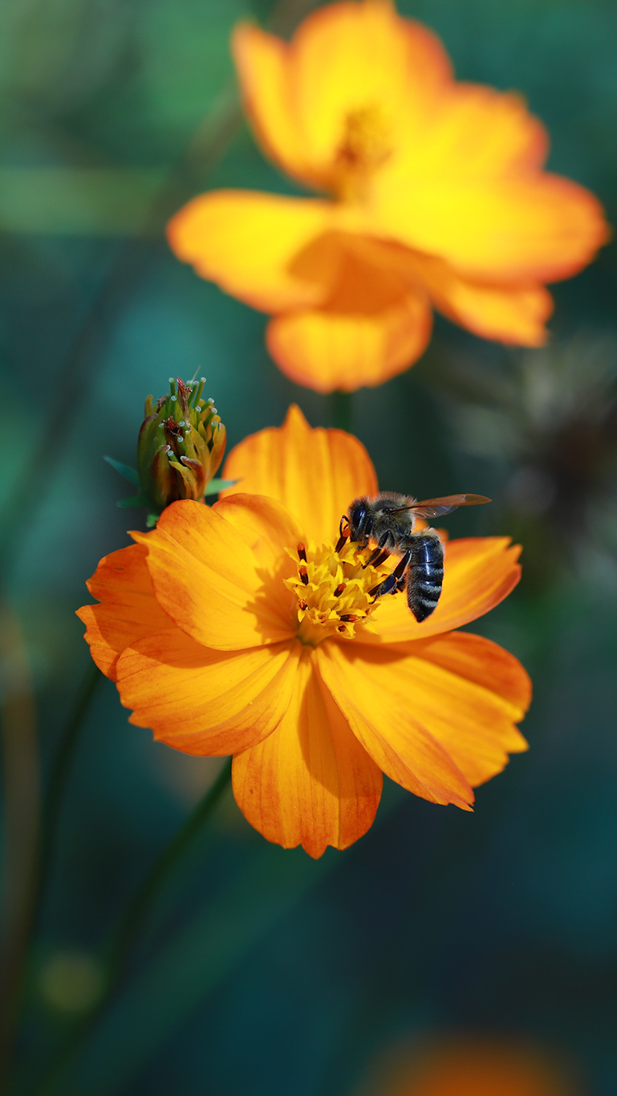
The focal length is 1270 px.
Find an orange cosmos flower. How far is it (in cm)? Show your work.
Pixel: (306, 645)
Endpoints: (135, 533), (500, 769)
Span in pixels = √((500 − 135)² + (769 − 533)²) = 435 px
Actual span ≈ 4.0 cm
Depth = focal length × actual span ÷ span in pixels = 1270 × 4.0 ÷ 435 = 11.7 cm
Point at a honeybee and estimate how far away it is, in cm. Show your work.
Pixel: (404, 543)
Endpoints: (379, 493), (435, 609)
Span in pixels = √((435 − 379)² + (609 − 493)²) = 129 px
Actual span ≈ 1.3 cm
Depth = focal length × actual span ÷ span in pixels = 1270 × 1.3 ÷ 129 = 12.8 cm
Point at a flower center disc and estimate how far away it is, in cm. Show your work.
Pixel: (334, 590)
Endpoints: (308, 642), (356, 543)
Span in pixels = √((356 − 308)² + (642 − 543)²) = 110 px
Actual span ≈ 1.1 cm
Depth = focal length × actual span ÷ span in pixels = 1270 × 1.1 ÷ 110 = 12.7 cm
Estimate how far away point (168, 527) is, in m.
0.10
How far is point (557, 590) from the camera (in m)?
0.18
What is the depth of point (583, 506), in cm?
17.6
